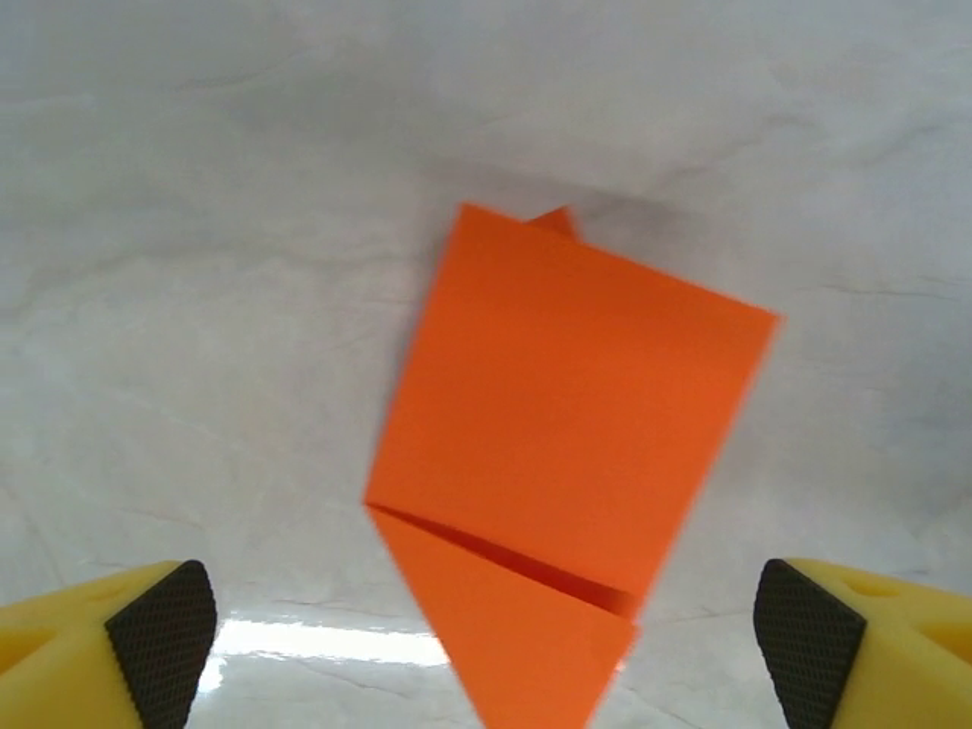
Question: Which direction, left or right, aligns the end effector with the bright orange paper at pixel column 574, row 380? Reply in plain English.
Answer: Compared with the jaws, the bright orange paper at pixel column 574, row 380 is off to the right.

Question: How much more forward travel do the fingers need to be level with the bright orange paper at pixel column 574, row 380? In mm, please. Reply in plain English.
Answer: In the pointing direction, the distance still to close between the jaws and the bright orange paper at pixel column 574, row 380 is 87 mm.

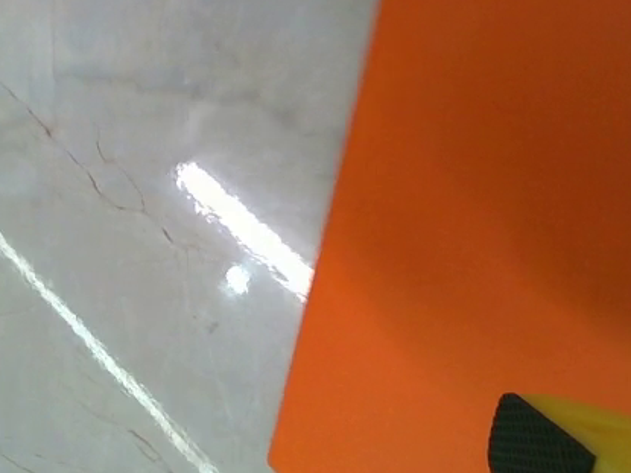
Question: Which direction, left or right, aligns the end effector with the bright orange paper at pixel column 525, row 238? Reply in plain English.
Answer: Compared with the jaws, the bright orange paper at pixel column 525, row 238 is off to the right.

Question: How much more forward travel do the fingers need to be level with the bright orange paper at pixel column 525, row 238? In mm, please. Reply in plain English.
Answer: In the pointing direction, the distance still to close between the jaws and the bright orange paper at pixel column 525, row 238 is 40 mm.

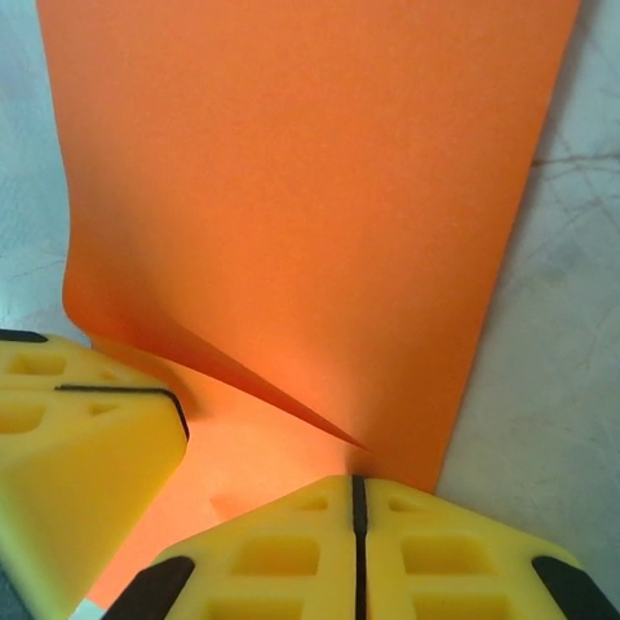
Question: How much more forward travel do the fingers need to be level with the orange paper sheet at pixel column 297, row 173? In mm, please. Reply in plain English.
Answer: In the pointing direction, the distance still to close between the jaws and the orange paper sheet at pixel column 297, row 173 is 7 mm.

